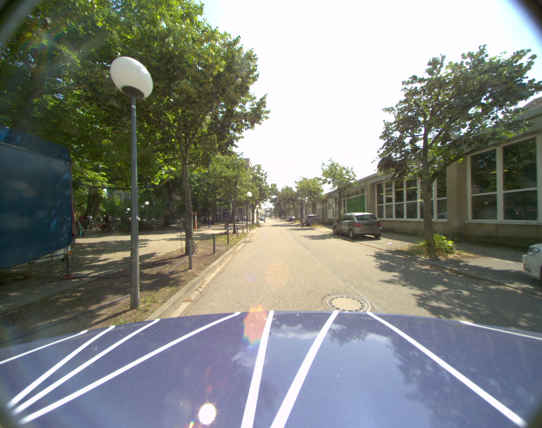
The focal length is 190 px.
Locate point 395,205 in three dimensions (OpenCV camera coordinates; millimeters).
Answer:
(9115, -783, 14034)

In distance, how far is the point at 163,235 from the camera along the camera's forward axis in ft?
51.0

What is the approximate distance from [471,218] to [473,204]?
2.42ft

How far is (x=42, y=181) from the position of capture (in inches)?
153

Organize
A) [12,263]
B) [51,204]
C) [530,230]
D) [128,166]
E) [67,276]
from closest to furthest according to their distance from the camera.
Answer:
[128,166] < [12,263] < [51,204] < [67,276] < [530,230]

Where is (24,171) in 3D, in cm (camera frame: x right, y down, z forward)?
(-469, -85, 361)

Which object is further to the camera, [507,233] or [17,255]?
[507,233]

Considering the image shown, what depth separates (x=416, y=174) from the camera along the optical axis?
9.03 metres

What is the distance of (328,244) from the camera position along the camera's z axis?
10.3 meters

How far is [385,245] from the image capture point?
358 inches

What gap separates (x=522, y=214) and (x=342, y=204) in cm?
1639

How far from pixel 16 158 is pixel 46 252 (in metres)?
1.86

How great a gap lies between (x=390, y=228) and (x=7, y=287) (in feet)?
58.5

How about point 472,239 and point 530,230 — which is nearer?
point 530,230

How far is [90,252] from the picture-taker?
8153mm

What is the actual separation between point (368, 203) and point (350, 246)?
29.5 ft

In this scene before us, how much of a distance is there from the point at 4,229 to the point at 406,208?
55.0 ft

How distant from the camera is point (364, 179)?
17.3 m

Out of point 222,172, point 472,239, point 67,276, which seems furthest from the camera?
point 222,172

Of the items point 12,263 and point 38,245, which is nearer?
point 12,263

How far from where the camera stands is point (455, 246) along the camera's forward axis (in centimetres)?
815

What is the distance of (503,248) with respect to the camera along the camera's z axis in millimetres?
7456

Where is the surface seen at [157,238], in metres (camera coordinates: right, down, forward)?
(-7.88, 1.56, 13.10)
